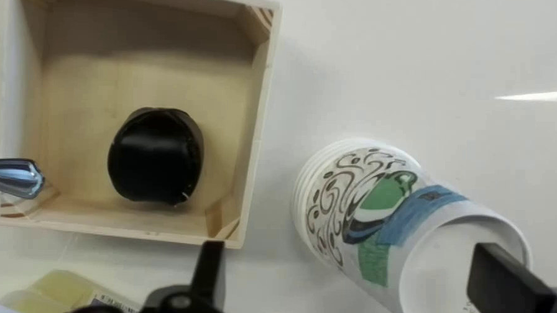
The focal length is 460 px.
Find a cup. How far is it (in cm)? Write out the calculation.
Pixel: (388, 225)
Edge pixels: (367, 292), (439, 183)
Apparent span = √((439 − 367)² + (292 − 183)²) = 131 px
Actual span ≈ 6.2 cm
Depth = focal length × actual span ÷ apparent span = 460 × 6.2 ÷ 131 = 21.8 cm
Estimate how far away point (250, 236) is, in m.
0.321
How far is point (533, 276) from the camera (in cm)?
13.1
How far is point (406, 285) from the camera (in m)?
0.188
